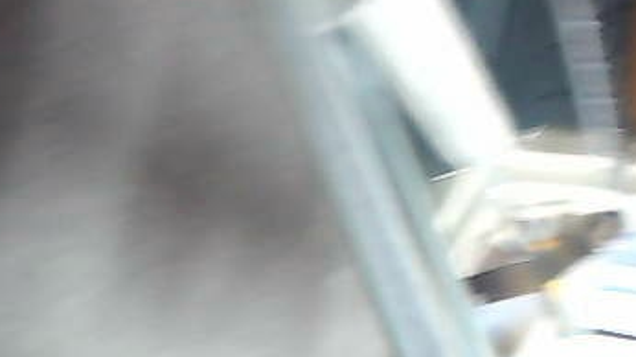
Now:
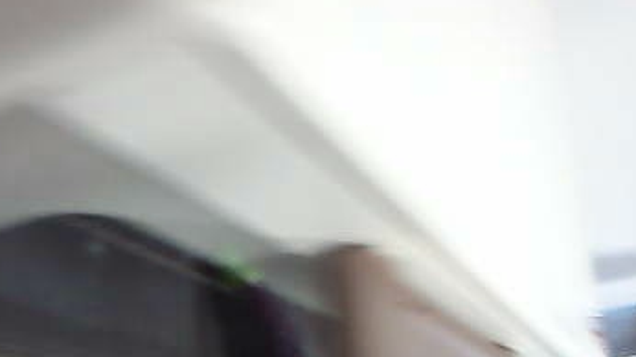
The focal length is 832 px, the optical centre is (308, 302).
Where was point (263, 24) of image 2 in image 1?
out of view
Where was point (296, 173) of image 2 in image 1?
out of view
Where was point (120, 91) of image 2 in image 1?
out of view
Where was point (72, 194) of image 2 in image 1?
out of view
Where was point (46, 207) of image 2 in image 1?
out of view
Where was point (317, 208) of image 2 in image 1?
out of view
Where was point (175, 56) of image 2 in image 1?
out of view
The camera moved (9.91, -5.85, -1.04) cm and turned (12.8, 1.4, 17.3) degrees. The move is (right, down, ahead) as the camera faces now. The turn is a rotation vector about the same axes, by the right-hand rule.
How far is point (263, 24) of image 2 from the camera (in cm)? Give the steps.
In image 1: out of view, so can't triangulate
Depth by eye ≈ 9.7 cm
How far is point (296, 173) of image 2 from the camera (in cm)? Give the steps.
In image 1: out of view, so can't triangulate
Depth by eye ≈ 12.5 cm
